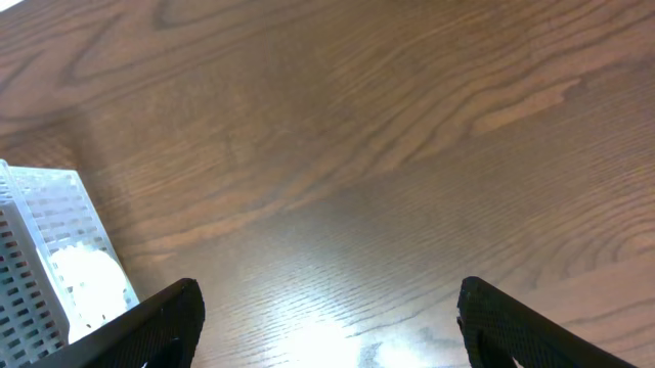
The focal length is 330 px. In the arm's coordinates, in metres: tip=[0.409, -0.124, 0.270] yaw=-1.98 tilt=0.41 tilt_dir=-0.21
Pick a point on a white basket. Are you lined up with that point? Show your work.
White basket: pixel (55, 243)
Spot straight below the gripper: (347, 207)
Gap right in the image ~ -0.289 m
Gap up in the image ~ -0.034 m
Image right, in the arm's axes = (cos(yaw), sin(yaw)) = (cos(-1.98), sin(-1.98)) = (-0.398, -0.917)
Image up, in the arm's axes = (-sin(yaw), cos(yaw)) = (0.917, -0.398)
Move = gap right * image right + gap up * image up = -0.289 * (-0.398, -0.917) + (-0.034) * (0.917, -0.398) = (0.084, 0.279) m
Target = tip + move = (0.409, -0.124) + (0.084, 0.279) = (0.493, 0.155) m
Distance to move = sqrt(0.084**2 + 0.279**2) = 0.291 m
Lined up (within 0.02 m)? 0.291 >= 0.02, so no
